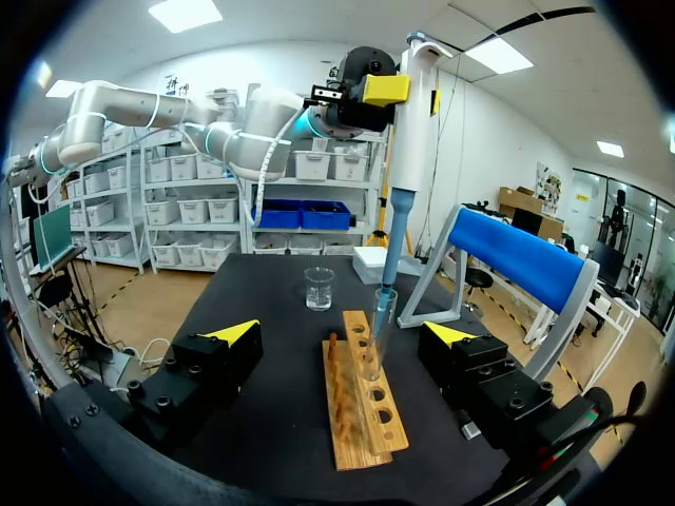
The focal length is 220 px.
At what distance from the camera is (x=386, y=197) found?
1824 millimetres

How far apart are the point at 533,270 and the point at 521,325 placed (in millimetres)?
2030

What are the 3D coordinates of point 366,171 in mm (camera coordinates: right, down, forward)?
(250, -778, 2188)

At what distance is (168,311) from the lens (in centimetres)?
134.8

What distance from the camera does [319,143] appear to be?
1559 mm

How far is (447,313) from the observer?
47.4 cm

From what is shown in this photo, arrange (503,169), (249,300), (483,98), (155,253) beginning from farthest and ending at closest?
(503,169)
(483,98)
(155,253)
(249,300)

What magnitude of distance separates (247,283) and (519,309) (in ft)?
8.281

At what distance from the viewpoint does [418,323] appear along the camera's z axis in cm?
45.2

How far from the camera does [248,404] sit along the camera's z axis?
0.800 ft

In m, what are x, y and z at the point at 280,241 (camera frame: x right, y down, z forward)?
(-0.629, -0.052, 2.200)

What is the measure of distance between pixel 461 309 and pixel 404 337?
0.690ft

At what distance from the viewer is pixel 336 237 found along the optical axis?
2406 mm

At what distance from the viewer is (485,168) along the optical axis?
2.542 m

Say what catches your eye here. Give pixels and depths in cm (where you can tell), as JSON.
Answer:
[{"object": "rack", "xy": [364, 412], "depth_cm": 18.7}, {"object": "clear test tube", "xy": [379, 337]}]

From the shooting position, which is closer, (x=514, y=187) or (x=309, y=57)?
(x=309, y=57)

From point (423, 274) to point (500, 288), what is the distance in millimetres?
2547

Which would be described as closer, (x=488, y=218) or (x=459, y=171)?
(x=488, y=218)
